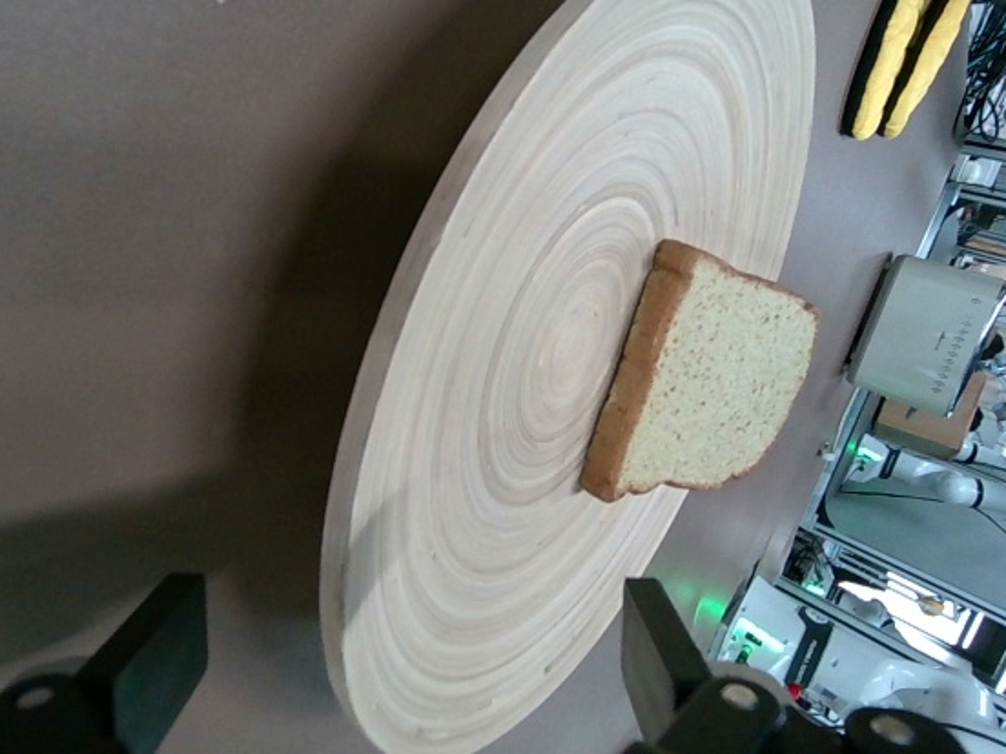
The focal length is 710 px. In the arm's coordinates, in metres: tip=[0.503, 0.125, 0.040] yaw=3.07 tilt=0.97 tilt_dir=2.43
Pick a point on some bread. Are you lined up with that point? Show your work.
Bread: at (715, 372)
Where the gripper would land if it went straight down: (371, 557)
Error right in the image ≈ 0.204 m
Error up in the image ≈ -0.063 m (measured parallel to the ground, though from here the point appears above the landing spot)
Image right, in the arm's axes = (cos(yaw), sin(yaw)) = (cos(3.07), sin(3.07)) = (-0.997, 0.072)
Image up, in the arm's axes = (-sin(yaw), cos(yaw)) = (-0.072, -0.997)
Move = error right × image right + error up × image up = 0.204 × (-0.997, 0.072) + (-0.063) × (-0.072, -0.997) = (-0.199, 0.077) m
New position = tip + move = (0.503, 0.125) + (-0.199, 0.077) = (0.304, 0.202) m
Distance to move = √((-0.199)² + 0.077²) = 0.213 m
Lined up (within 0.02 m)? 0.213 ≥ 0.02, so no
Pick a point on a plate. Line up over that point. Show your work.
Plate: at (502, 427)
Where the gripper would land if it went straight down: (371, 557)
Error right in the image ≈ 0.081 m
Error up in the image ≈ -0.027 m (measured parallel to the ground, though from here the point appears above the landing spot)
Image right, in the arm's axes = (cos(yaw), sin(yaw)) = (cos(3.07), sin(3.07)) = (-0.997, 0.072)
Image up, in the arm's axes = (-sin(yaw), cos(yaw)) = (-0.072, -0.997)
Move = error right × image right + error up × image up = 0.081 × (-0.997, 0.072) + (-0.027) × (-0.072, -0.997) = (-0.079, 0.033) m
New position = tip + move = (0.503, 0.125) + (-0.079, 0.033) = (0.424, 0.158) m
Distance to move = √((-0.079)² + 0.033²) = 0.086 m
Lined up before the move (within 0.02 m)? 0.086 ≥ 0.02, so no
